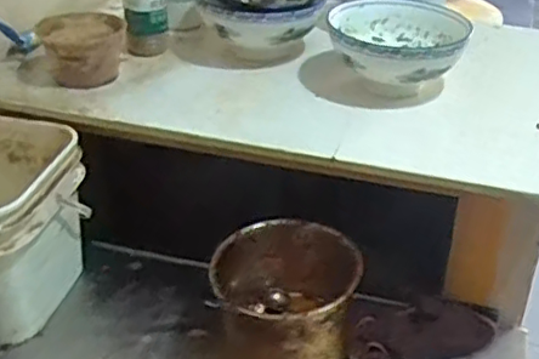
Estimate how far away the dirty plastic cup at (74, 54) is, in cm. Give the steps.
Opposite edges: (34, 31), (125, 31)
Real size ≈ 12.4 cm
Apparent size = 125 − 34 = 91 px
Focal length ≈ 700 px
Distance from the camera = focal length × real size ÷ apparent size = 700 × 12.4 ÷ 91 = 95.4 cm
